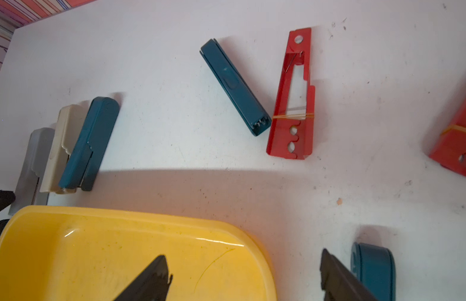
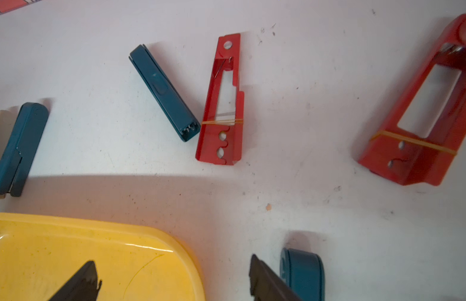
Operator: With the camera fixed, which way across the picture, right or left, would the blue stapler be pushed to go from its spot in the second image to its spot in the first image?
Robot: Right.
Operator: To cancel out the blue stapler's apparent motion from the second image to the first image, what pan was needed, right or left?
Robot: Right.
